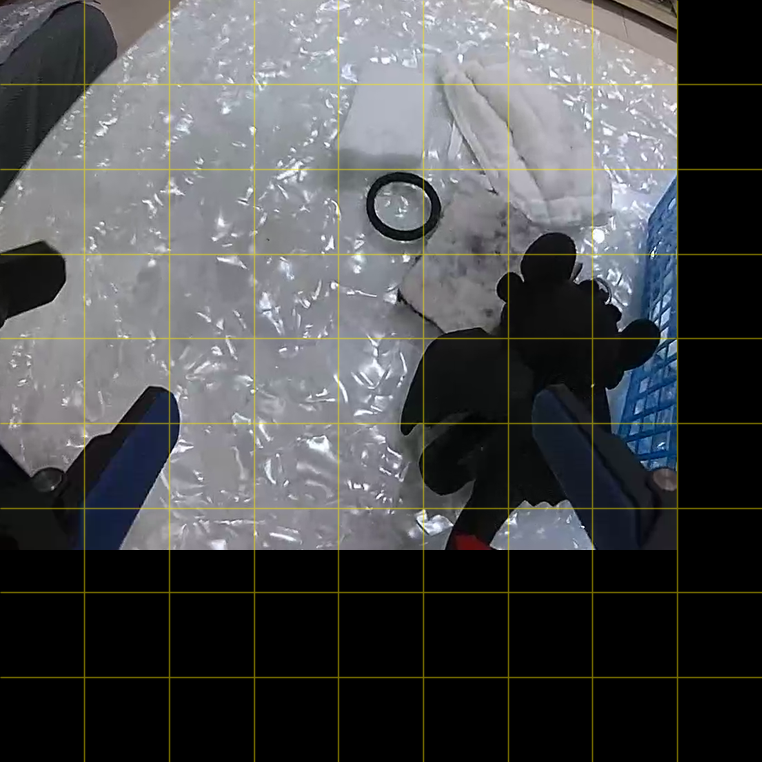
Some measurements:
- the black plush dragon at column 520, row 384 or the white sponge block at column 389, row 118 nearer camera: black plush dragon
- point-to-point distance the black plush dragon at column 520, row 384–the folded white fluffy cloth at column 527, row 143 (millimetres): 153
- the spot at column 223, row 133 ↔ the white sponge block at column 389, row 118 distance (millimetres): 115
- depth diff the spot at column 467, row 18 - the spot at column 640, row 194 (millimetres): 87
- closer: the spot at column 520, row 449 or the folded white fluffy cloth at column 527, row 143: spot at column 520, row 449
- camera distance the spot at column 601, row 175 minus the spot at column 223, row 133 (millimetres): -48
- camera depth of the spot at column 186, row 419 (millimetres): 198
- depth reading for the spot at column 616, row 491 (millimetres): 60
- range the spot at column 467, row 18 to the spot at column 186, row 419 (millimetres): 385
